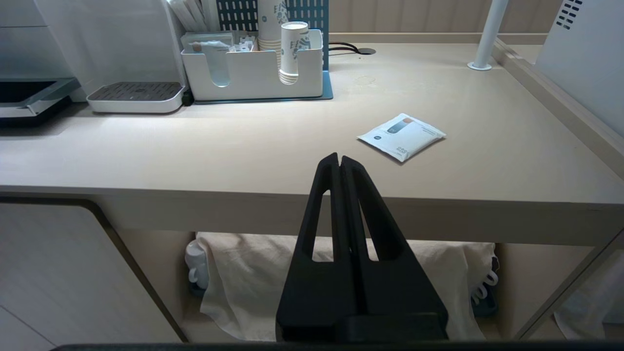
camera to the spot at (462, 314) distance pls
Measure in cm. Maybe 73.3 centimetres.
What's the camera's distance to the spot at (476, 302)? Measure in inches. Roughly 30.8 inches from the viewpoint.
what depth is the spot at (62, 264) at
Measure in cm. Looks like 61.0 centimetres.
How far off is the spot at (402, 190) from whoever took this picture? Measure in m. About 0.448 metres.
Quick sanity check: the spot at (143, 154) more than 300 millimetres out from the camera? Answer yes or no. yes
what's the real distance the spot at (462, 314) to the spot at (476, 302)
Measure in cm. Best guess: 7.7 centimetres.
